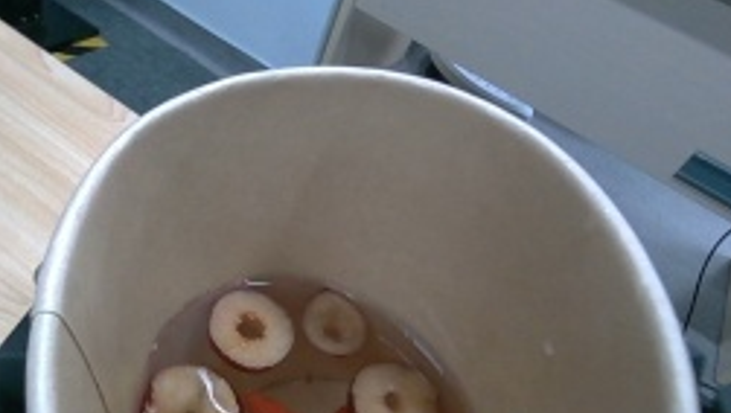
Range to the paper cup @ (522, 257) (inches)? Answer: about 4.0 inches
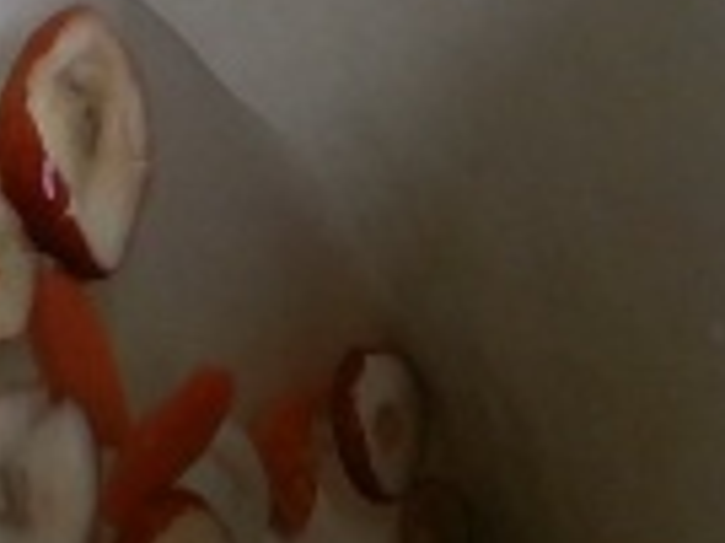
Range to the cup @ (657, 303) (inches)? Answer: about 4.0 inches
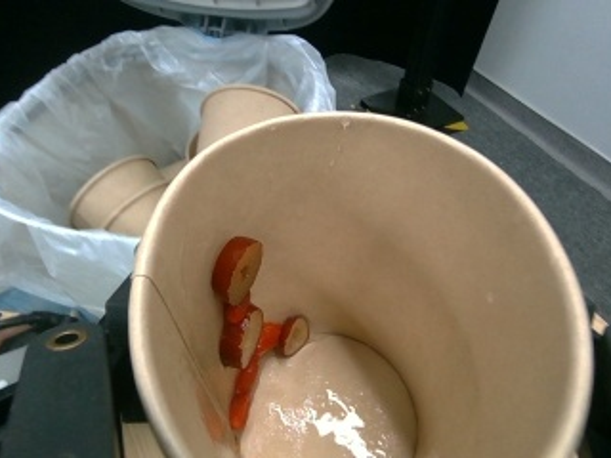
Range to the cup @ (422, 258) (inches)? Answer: about 4.8 inches
